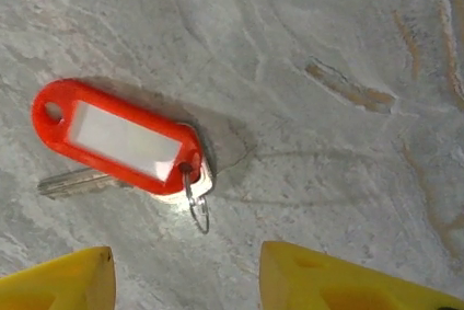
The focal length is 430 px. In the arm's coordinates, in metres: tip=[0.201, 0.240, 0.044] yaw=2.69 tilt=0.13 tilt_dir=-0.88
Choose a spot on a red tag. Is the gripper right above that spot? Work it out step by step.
Red tag: pixel (107, 134)
Spot straight below the gripper: (199, 187)
Gap right in the image ≈ -0.025 m
Gap up in the image ≈ 0.016 m
Image right, in the arm's axes = (cos(yaw), sin(yaw)) = (cos(2.69), sin(2.69)) = (-0.900, 0.436)
Image up, in the arm's axes = (-sin(yaw), cos(yaw)) = (-0.436, -0.900)
Move = gap right × image right + gap up × image up = -0.025 × (-0.900, 0.436) + 0.016 × (-0.436, -0.900) = (0.016, -0.025) m
Target = tip + move = (0.201, 0.240) + (0.016, -0.025) = (0.217, 0.215) m
Distance to move = √(0.016² + (-0.025)²) = 0.030 m
Lined up (within 0.02 m)? 0.030 ≥ 0.02, so no
